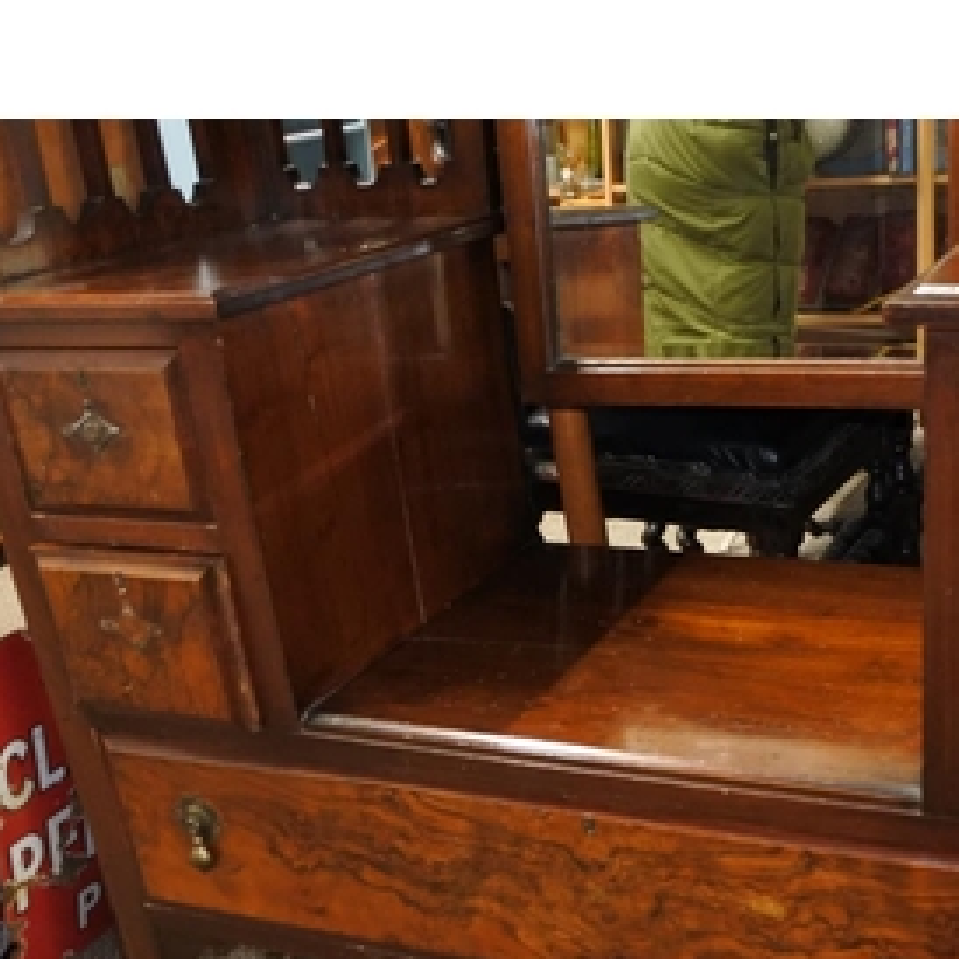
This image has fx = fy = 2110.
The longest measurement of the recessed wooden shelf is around 0.57 m.
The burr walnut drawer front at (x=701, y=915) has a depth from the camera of 1.95 m.
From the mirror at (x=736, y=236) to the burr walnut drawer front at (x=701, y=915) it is 0.74 m.
